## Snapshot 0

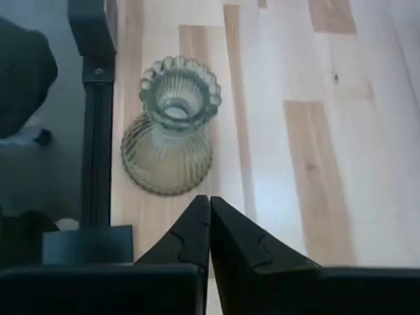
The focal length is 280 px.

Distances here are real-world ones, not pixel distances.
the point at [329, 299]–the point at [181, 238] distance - 3.9 cm
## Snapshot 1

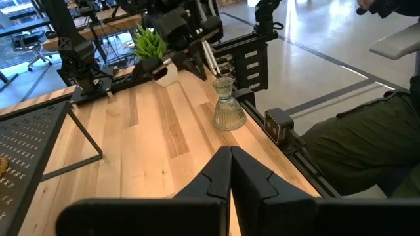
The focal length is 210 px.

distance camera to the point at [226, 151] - 9.8 cm
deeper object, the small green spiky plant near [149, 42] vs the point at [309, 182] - the small green spiky plant near [149, 42]
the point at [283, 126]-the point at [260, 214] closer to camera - the point at [260, 214]
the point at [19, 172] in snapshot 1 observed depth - 23.9 cm
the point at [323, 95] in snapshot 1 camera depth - 209.6 cm
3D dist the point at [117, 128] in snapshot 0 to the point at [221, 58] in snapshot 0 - 11.0 cm
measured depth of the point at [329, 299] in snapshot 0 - 3.8 cm
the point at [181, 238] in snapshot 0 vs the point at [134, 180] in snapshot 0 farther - the point at [134, 180] in snapshot 0
